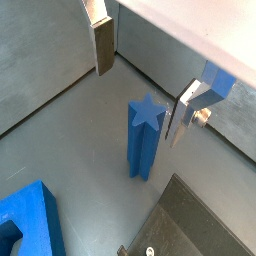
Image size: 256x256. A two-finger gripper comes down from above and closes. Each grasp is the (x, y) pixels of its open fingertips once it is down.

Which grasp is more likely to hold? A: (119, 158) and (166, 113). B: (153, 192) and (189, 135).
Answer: A

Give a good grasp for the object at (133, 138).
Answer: [[118, 128], [169, 139]]

